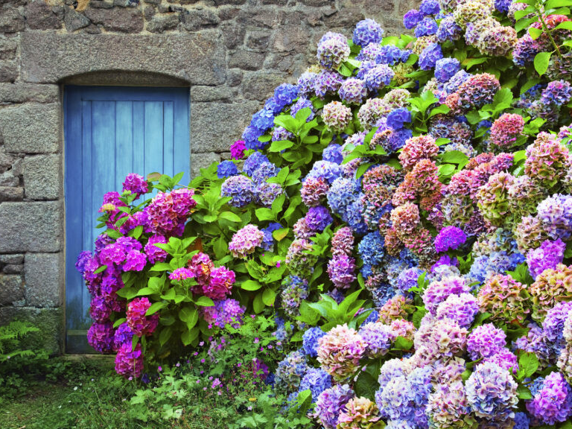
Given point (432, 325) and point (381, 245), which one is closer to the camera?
point (432, 325)

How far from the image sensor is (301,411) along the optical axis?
8.49 feet

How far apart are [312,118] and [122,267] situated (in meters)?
1.41

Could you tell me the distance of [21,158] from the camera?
4.22m

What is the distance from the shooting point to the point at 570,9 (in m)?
2.77

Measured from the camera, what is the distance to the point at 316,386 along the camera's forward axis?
2450 millimetres

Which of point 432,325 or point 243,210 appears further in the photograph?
point 243,210

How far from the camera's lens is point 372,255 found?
9.20ft

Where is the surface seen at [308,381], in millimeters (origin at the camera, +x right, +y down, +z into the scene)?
(95, 706, 2491)

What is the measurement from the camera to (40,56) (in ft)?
13.6

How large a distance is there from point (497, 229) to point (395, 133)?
77 cm

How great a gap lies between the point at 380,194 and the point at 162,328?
4.74 ft

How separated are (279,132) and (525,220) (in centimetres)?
170

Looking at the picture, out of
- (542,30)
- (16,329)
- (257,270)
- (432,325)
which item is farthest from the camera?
(16,329)

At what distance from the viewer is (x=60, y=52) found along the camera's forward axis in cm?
415

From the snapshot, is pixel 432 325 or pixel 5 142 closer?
pixel 432 325

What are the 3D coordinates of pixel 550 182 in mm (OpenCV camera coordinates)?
(892, -107, 2034)

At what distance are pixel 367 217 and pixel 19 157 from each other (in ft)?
9.03

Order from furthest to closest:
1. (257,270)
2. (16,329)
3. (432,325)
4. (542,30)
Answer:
(16,329) > (257,270) > (542,30) > (432,325)

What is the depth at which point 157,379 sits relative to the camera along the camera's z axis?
3337 mm

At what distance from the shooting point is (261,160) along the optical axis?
351 centimetres

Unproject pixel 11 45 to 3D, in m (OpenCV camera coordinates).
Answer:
(-1.97, -1.21, 4.13)

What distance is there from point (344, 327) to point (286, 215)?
1.11m
